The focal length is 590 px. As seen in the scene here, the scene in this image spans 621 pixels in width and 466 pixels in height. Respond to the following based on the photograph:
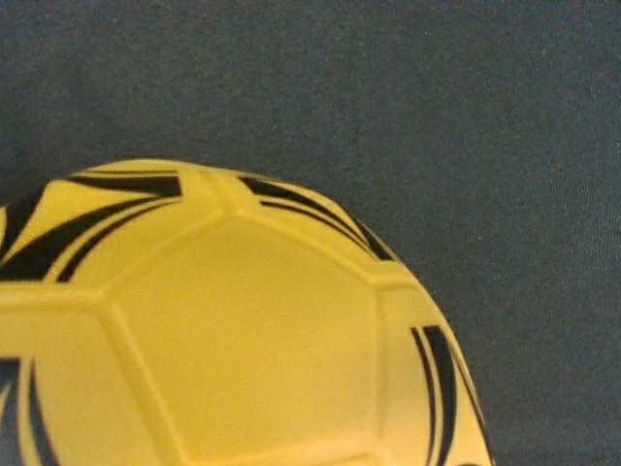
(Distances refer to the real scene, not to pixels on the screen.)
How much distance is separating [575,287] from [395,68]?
11.0 cm

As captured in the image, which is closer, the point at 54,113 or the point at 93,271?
the point at 93,271

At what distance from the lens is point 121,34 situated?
23.1 centimetres

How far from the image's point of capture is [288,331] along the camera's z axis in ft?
0.363

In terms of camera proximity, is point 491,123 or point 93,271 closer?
point 93,271

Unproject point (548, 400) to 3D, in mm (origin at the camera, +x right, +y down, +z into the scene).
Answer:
(92, 64, 230)

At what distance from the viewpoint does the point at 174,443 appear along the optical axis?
0.096m

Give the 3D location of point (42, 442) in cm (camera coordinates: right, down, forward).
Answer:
(-4.3, 3.3, 9.4)

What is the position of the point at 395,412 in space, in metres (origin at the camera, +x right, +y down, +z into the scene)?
(0.016, 0.034, 0.114)

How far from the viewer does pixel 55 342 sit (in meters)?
0.101

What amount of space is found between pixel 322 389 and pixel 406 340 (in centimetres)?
2.6

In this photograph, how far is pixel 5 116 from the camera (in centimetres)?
23.2

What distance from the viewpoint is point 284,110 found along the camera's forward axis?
9.07 inches

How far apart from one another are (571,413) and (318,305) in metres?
0.160

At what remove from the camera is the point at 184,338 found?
0.341 ft

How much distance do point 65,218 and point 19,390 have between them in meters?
0.038

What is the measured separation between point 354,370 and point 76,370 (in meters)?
0.049

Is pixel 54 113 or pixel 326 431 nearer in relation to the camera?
pixel 326 431

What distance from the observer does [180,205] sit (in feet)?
0.414

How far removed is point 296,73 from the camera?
230 millimetres

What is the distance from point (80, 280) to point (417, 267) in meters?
0.148
